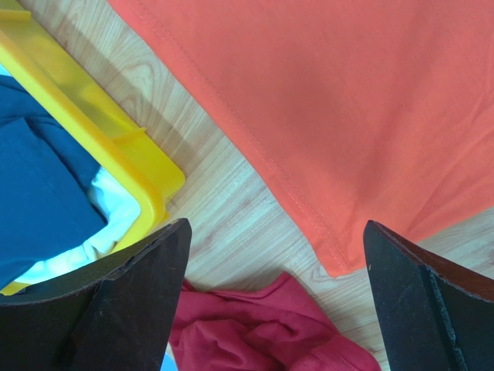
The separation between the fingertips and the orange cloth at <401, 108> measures 11.5 centimetres.
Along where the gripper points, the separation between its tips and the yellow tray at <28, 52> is 14.2 centimetres.
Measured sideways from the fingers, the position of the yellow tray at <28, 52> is 17.9 centimetres to the left.
